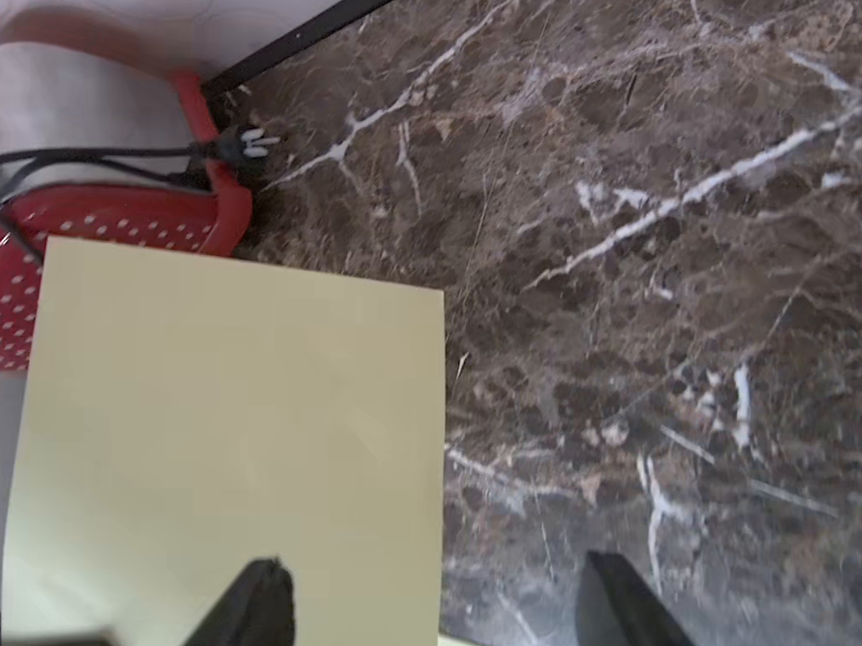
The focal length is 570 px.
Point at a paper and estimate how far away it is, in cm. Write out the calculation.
Position in the image: (230, 431)
Opposite edges: (11, 487), (440, 512)
Size in the image = sqrt((440 - 11)**2 + (512 - 487)**2) = 430 px
True size ~ 17.3 cm
Depth = focal length * true size / size in the image = 570 * 17.3 / 430 = 22.9 cm
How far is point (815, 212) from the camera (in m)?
0.285
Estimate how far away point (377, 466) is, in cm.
25.5
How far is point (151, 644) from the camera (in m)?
0.229
